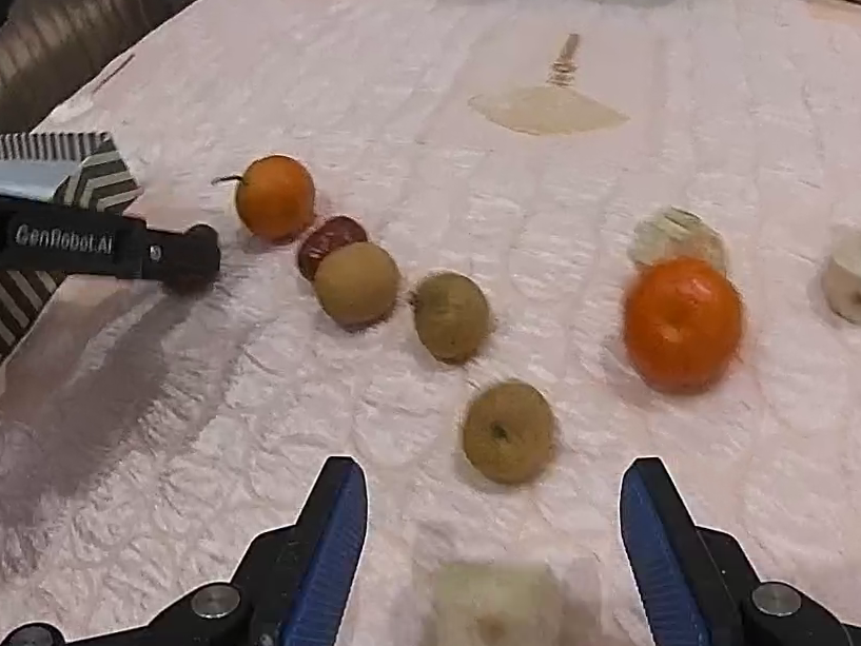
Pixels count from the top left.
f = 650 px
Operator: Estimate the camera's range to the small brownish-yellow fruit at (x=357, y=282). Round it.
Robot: 20 cm
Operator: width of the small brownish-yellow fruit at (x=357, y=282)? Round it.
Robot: 3 cm
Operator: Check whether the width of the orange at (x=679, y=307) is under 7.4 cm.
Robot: Yes
